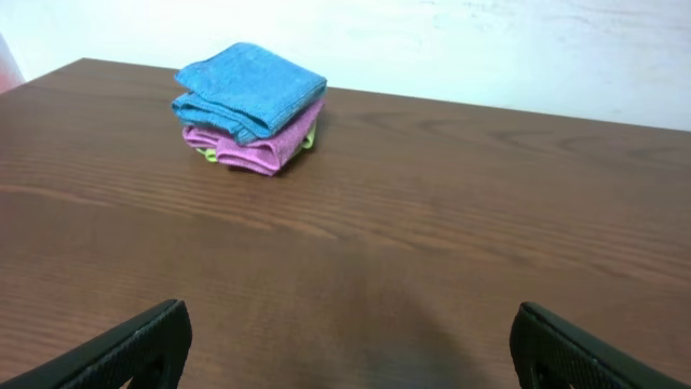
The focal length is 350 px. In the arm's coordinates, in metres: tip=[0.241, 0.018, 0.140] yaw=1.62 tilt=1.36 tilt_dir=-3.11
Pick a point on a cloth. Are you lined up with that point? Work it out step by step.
Cloth: at (251, 88)
Spot straight below the gripper: below the image
Gap right in the image ≈ -0.101 m
Gap up in the image ≈ 0.312 m
Image right, in the arm's axes = (cos(yaw), sin(yaw)) = (cos(1.62), sin(1.62)) = (-0.049, 0.999)
Image up, in the arm's axes = (-sin(yaw), cos(yaw)) = (-0.999, -0.049)
Move = gap right · image right + gap up · image up = -0.101 · (-0.049, 0.999) + 0.312 · (-0.999, -0.049) = (-0.307, -0.116) m
New position = tip + move = (0.241, 0.018) + (-0.307, -0.116) = (-0.066, -0.098) m
Length of the move = √((-0.307)² + (-0.116)²) = 0.328 m
Lined up (within 0.02 m)? 0.328 ≥ 0.02, so no
